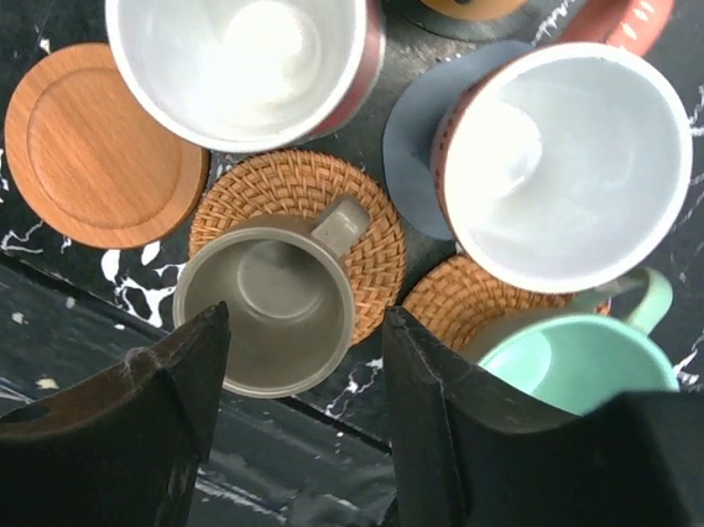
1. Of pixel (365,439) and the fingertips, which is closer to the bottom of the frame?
pixel (365,439)
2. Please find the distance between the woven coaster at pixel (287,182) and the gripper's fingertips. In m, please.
0.100 meters
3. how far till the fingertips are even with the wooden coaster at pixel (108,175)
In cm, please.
9.9 centimeters
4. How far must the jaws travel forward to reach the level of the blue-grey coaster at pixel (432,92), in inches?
4.6 inches
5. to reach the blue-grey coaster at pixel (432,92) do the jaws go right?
yes
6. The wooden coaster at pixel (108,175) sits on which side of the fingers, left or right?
left
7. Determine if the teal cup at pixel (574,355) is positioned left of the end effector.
no
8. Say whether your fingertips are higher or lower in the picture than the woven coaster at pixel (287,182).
lower
